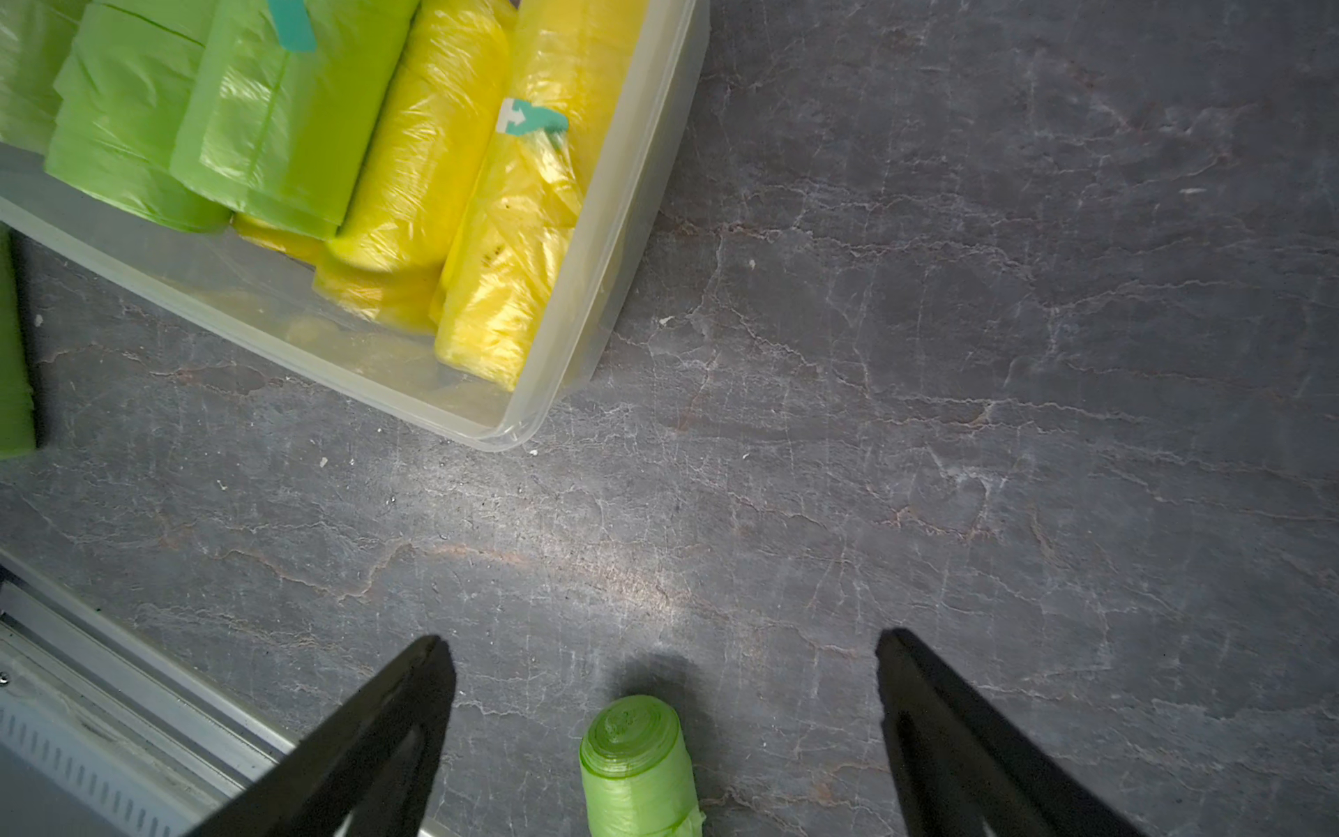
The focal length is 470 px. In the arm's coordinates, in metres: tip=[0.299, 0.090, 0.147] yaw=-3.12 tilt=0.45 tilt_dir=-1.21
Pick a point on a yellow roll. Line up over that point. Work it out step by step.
Yellow roll: pixel (574, 47)
Going straight down, the gripper lands at: (705, 500)
Offset right in the image: about -0.036 m
Offset up in the image: about 0.149 m
Image right, in the arm's axes = (cos(yaw), sin(yaw)) = (cos(-3.12), sin(-3.12)) = (-1.000, -0.022)
Image up, in the arm's axes = (-sin(yaw), cos(yaw)) = (0.022, -1.000)
Move = offset right * image right + offset up * image up = -0.036 * (-1.000, -0.022) + 0.149 * (0.022, -1.000) = (0.039, -0.148) m
Goal = tip + move = (0.299, 0.090) + (0.039, -0.148) = (0.338, -0.058) m
Distance to move = sqrt(0.039^2 + (-0.148)^2) = 0.153 m
Already lined up (within 0.02 m)? 0.153 >= 0.02, so no
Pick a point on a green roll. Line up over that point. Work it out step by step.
Green roll: pixel (639, 786)
Going straight down, the gripper lands at: (705, 500)
Offset right in the image: about -0.024 m
Offset up in the image: about -0.107 m
Image right, in the arm's axes = (cos(yaw), sin(yaw)) = (cos(-3.12), sin(-3.12)) = (-1.000, -0.022)
Image up, in the arm's axes = (-sin(yaw), cos(yaw)) = (0.022, -1.000)
Move = offset right * image right + offset up * image up = -0.024 * (-1.000, -0.022) + (-0.107) * (0.022, -1.000) = (0.022, 0.108) m
Goal = tip + move = (0.299, 0.090) + (0.022, 0.108) = (0.321, 0.198) m
Distance to move = sqrt(0.022^2 + 0.108^2) = 0.110 m
Already lined up (within 0.02 m)? 0.110 >= 0.02, so no
